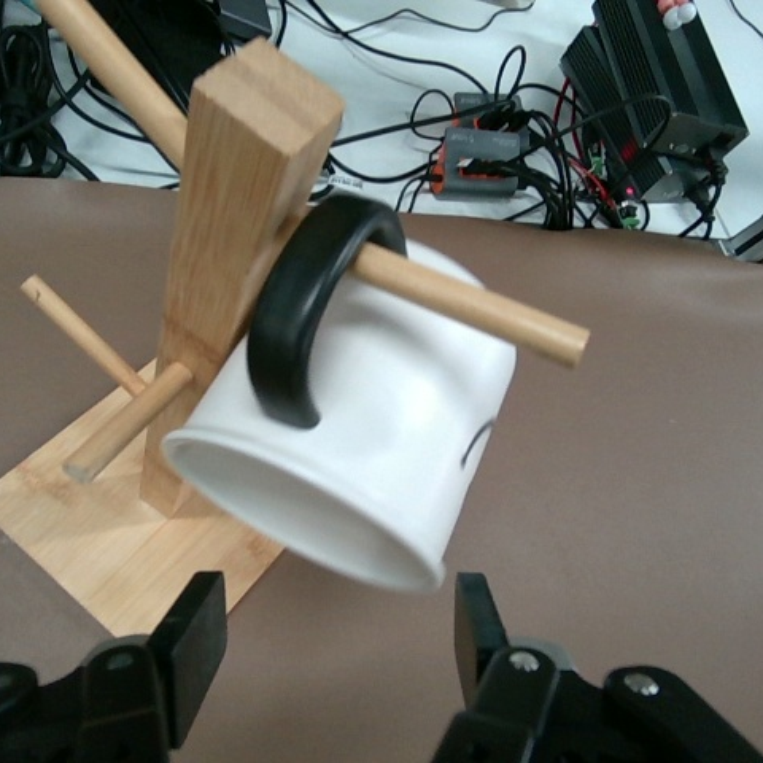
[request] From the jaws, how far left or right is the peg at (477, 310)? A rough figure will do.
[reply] From here, 0.03 m to the right.
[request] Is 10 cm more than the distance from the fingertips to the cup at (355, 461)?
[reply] yes
